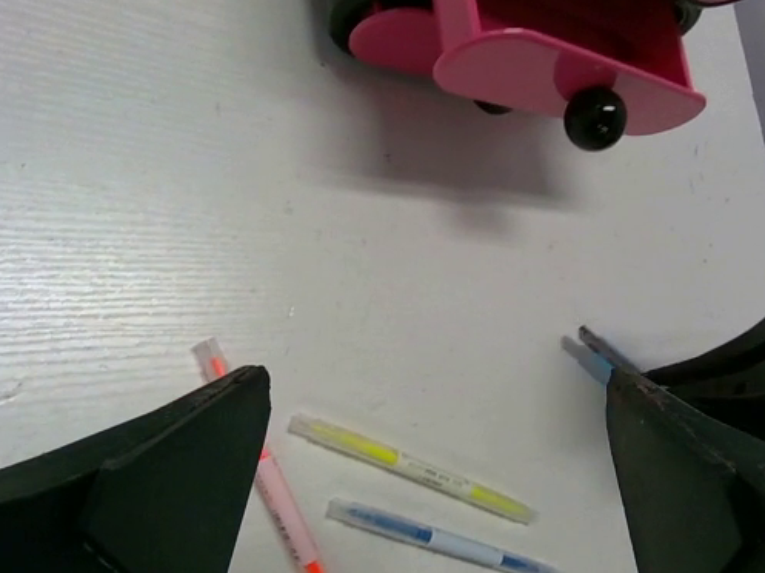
> Would the black knob @ [596, 116] remain out ahead of the end effector after it moves 0.1 m forward?
yes
> Report the distance the pink pen @ [271, 484] lies ahead of the fingertips along the gripper's heading. I need it in metres.
0.022 m
> From the wrist camera view, how far is the stubby blue marker @ [364, 516] from the fingertips? I need it in metres.
0.152 m
> Is the black knob @ [596, 116] positioned to the left or right of the gripper in this frame?
right
